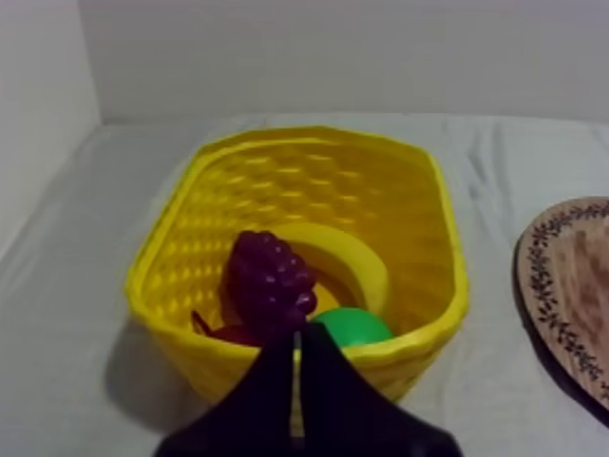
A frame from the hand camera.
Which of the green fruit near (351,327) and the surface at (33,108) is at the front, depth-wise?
The green fruit near (351,327)
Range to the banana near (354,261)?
Roughly 0.374 m
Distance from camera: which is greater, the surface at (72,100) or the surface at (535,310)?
The surface at (72,100)
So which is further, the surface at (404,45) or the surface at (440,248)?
The surface at (404,45)
